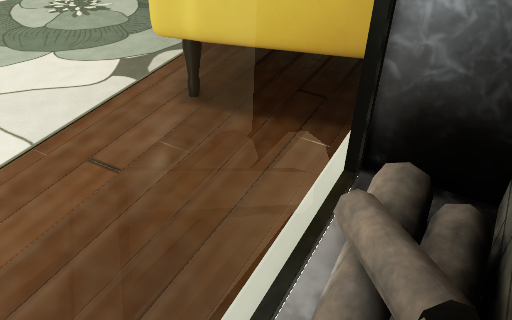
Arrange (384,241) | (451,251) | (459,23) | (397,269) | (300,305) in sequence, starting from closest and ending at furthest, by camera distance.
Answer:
(397,269) < (384,241) < (451,251) < (300,305) < (459,23)

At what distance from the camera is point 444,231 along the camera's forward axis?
1.470 feet

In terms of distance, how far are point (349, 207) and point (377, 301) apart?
9.6 centimetres

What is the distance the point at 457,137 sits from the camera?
0.576 metres

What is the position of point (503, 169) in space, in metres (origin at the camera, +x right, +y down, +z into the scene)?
(0.290, 0.011, 0.570)

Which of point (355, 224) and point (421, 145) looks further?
point (421, 145)

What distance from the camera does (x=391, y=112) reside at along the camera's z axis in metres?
0.599

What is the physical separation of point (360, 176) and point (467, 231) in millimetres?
208

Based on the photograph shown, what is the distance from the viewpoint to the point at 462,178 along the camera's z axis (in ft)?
1.971

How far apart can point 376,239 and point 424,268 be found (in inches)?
2.39

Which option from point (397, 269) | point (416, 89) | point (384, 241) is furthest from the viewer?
point (416, 89)

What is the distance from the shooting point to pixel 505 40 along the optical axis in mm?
497

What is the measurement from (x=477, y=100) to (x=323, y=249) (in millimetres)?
239

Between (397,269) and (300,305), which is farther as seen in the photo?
(300,305)

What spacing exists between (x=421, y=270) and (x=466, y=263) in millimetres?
99

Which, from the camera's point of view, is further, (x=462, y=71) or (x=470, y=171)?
(x=470, y=171)

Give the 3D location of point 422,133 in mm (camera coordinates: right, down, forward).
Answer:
(204, -32, 594)

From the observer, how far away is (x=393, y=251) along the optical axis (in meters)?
0.368

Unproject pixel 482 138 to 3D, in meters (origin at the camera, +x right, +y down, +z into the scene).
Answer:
(0.262, -0.025, 0.562)

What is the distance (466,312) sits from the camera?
0.991 ft

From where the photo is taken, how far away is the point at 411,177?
0.525 metres

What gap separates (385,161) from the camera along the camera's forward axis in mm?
640

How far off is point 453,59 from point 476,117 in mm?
74
